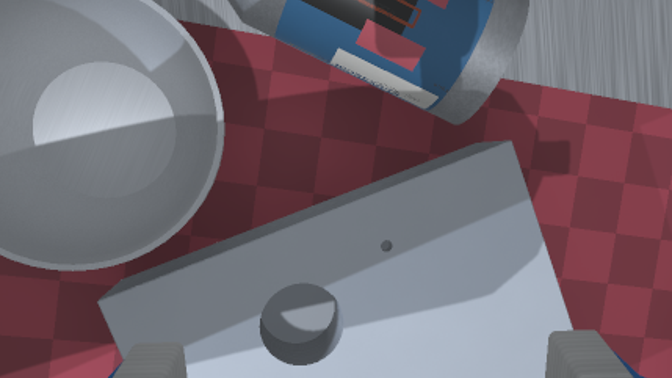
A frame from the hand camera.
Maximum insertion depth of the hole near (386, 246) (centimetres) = 0.5
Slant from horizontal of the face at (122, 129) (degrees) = 0
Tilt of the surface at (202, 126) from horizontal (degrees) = 57
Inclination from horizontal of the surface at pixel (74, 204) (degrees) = 42
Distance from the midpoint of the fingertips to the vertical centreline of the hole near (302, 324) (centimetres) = 2.8
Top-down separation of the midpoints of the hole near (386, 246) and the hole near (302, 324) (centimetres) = 4.8
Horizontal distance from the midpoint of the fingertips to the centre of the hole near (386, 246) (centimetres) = 3.2
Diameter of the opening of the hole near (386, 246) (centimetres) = 0.5
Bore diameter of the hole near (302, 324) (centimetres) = 3.5
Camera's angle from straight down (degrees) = 8
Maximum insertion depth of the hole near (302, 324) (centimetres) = 3.0
